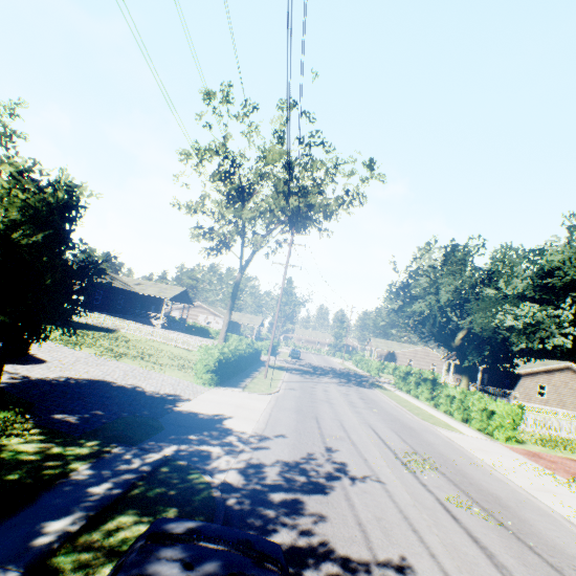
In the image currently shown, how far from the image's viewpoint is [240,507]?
261 inches

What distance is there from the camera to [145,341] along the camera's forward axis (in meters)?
29.9

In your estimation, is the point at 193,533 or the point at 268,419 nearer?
the point at 193,533

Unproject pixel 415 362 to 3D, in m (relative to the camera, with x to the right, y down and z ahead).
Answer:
(27.23, 16.33, 69.92)

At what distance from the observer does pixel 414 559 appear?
19.2ft

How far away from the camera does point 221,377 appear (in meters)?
19.5

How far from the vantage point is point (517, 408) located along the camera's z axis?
18264mm

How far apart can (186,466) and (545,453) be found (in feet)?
62.5

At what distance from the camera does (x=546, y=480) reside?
12096 millimetres

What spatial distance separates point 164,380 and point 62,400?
6.60 m

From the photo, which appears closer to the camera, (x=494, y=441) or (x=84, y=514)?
(x=84, y=514)

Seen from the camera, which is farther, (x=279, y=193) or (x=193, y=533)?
(x=279, y=193)

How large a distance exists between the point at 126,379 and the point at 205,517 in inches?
440

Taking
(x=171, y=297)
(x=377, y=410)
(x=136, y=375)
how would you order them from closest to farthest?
(x=136, y=375) → (x=377, y=410) → (x=171, y=297)

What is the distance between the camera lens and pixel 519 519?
8298mm

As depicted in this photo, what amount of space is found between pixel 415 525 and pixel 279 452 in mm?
4354

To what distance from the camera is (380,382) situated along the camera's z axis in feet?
133

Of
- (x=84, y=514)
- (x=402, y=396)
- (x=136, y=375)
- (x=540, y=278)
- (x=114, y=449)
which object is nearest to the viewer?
(x=84, y=514)

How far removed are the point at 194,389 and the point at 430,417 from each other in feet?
50.0

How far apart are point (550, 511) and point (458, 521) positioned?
3935mm

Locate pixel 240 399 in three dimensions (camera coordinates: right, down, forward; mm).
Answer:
(-2375, 5680, 16571)

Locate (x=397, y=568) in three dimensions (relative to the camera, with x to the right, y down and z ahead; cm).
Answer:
(193, 495, 554)

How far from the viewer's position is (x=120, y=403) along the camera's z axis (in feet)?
39.3
